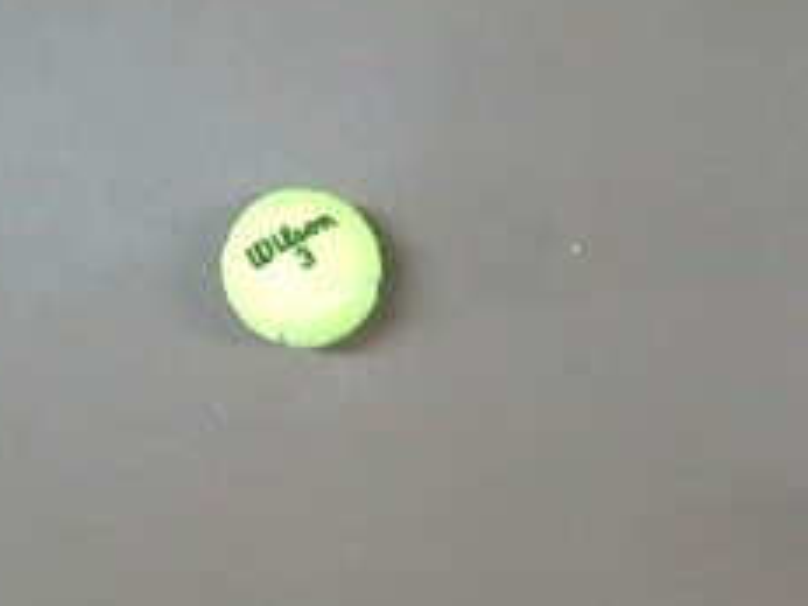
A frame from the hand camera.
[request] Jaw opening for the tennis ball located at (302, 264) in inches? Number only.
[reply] 2.6
